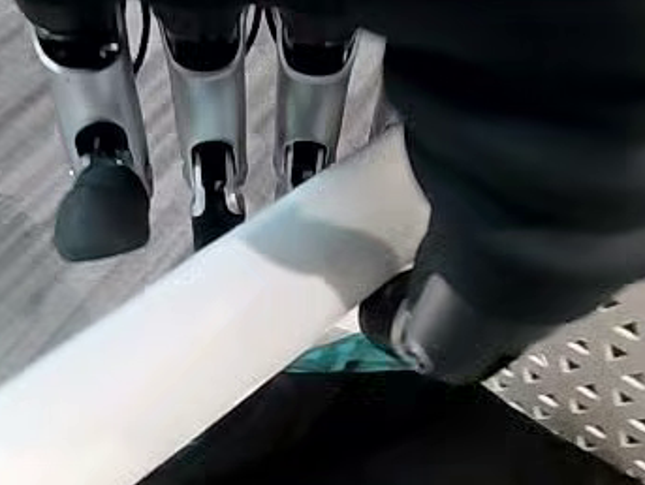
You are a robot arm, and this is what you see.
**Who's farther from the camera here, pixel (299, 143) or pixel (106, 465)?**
pixel (299, 143)

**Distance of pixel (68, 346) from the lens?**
10.1 cm

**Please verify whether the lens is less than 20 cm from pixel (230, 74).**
yes

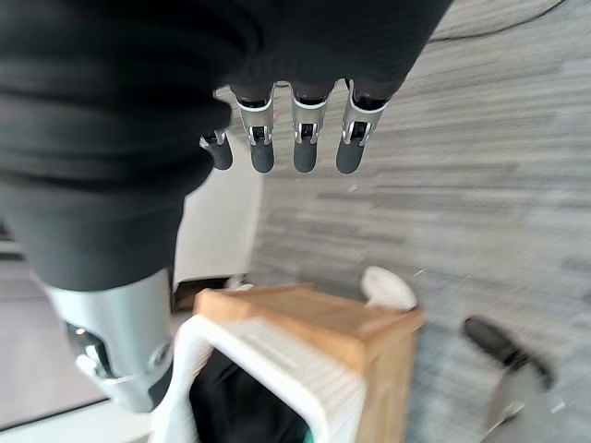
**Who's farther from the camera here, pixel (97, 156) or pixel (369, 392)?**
pixel (369, 392)

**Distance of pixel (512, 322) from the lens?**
62.5 cm

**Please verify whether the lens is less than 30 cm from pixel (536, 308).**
no

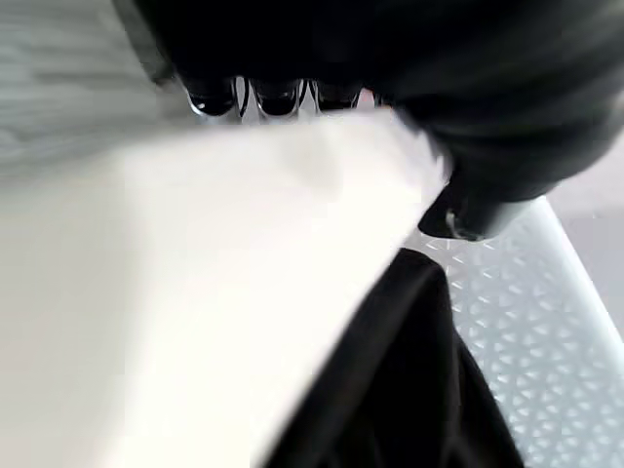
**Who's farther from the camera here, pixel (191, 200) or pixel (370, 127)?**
pixel (191, 200)

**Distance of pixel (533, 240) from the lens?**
14.7 cm

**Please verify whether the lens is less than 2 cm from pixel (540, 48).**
no

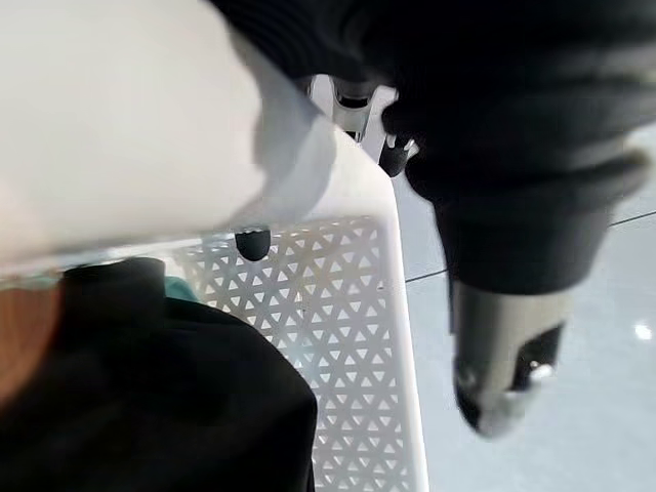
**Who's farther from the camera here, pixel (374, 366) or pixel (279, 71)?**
pixel (374, 366)

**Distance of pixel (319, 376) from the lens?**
21.2 cm

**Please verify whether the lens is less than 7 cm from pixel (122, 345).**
no

